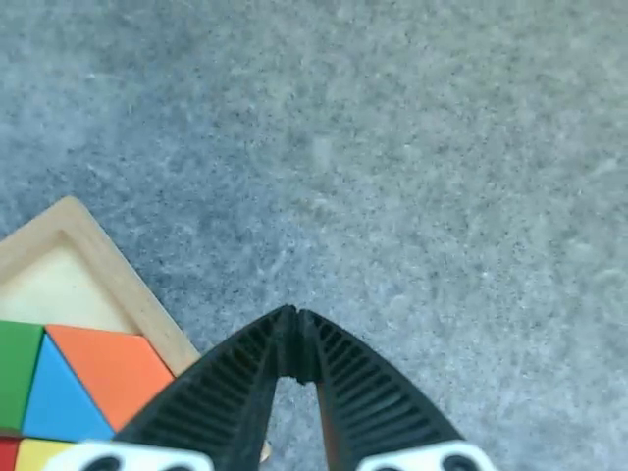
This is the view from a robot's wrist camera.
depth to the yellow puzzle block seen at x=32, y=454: 147 millimetres
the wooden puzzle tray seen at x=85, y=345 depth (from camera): 156 millimetres
